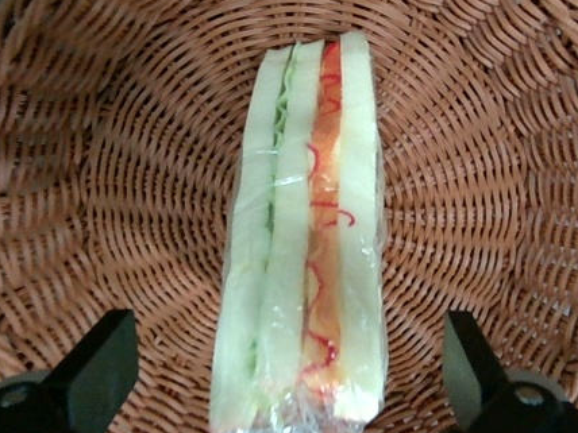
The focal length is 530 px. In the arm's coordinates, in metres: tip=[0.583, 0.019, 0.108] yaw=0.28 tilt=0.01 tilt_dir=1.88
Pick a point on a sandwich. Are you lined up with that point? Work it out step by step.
Sandwich: at (303, 266)
Where the gripper would land: (294, 318)
Gap right in the picture ≈ 0.003 m
Gap up in the picture ≈ 0.016 m
Picture right, in the arm's axes = (cos(yaw), sin(yaw)) = (cos(0.28), sin(0.28)) = (0.961, 0.276)
Picture up, in the arm's axes = (-sin(yaw), cos(yaw)) = (-0.276, 0.961)
Move = gap right · picture right + gap up · picture up = 0.003 · (0.961, 0.276) + 0.016 · (-0.276, 0.961) = (-0.002, 0.016) m
Goal = tip + move = (0.583, 0.019) + (-0.002, 0.016) = (0.581, 0.035) m
Length of the move = √((-0.002)² + 0.016²) = 0.016 m
Lined up (within 0.02 m)? 0.016 < 0.02, so yes
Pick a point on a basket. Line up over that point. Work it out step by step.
Basket: at (532, 91)
Where the gripper would land: (294, 318)
Gap right in the picture ≈ 0.102 m
Gap up in the picture ≈ 0.068 m
Picture right, in the arm's axes = (cos(yaw), sin(yaw)) = (cos(0.28), sin(0.28)) = (0.961, 0.276)
Picture up, in the arm's axes = (-sin(yaw), cos(yaw)) = (-0.276, 0.961)
Move = gap right · picture right + gap up · picture up = 0.102 · (0.961, 0.276) + 0.068 · (-0.276, 0.961) = (0.079, 0.093) m
Goal = tip + move = (0.583, 0.019) + (0.079, 0.093) = (0.662, 0.112) m
Length of the move = √(0.079² + 0.093²) = 0.122 m
Lined up before the move (within 0.02 m)? 0.122 ≥ 0.02, so no
